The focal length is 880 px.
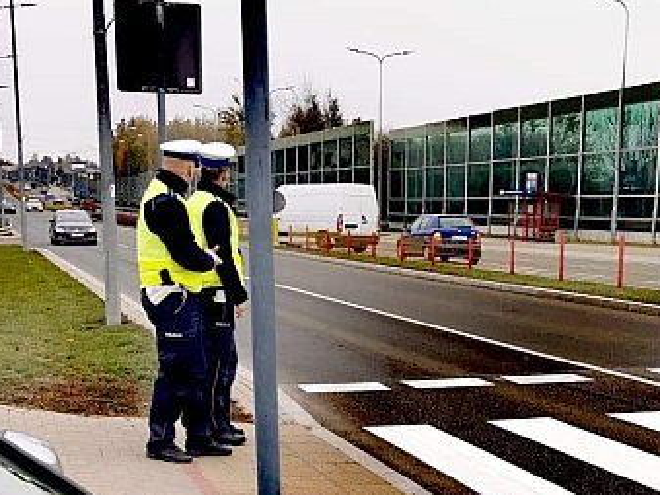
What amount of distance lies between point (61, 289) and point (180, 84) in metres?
11.0

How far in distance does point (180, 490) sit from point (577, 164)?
41384 mm

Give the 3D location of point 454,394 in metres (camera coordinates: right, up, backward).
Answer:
(1.17, -1.39, -8.15)

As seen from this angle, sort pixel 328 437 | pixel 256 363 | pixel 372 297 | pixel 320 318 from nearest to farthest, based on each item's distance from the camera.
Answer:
pixel 256 363
pixel 328 437
pixel 320 318
pixel 372 297

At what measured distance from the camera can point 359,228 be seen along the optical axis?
126ft

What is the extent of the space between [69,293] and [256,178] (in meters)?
13.5

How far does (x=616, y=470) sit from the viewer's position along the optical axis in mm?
5617

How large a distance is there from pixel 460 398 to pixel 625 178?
35.3 m

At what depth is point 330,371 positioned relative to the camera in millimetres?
9438

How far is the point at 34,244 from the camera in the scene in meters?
38.1

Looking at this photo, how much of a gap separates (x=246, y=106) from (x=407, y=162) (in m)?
56.7

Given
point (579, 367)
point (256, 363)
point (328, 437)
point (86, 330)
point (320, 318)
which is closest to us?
point (256, 363)

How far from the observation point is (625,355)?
33.2 feet

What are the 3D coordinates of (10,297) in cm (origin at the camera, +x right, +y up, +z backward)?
(-536, -85, -1535)

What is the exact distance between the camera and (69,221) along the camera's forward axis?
3850cm

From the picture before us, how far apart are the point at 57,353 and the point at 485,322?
251 inches

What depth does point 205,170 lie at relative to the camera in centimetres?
585

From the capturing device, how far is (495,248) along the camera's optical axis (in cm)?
3659

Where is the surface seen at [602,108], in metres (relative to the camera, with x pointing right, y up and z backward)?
(13.31, 6.82, -42.04)

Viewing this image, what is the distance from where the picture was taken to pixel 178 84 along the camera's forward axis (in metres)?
6.69

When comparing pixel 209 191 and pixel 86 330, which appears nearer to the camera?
pixel 209 191

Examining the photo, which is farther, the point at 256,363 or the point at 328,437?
the point at 328,437

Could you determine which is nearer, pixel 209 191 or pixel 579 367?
pixel 209 191
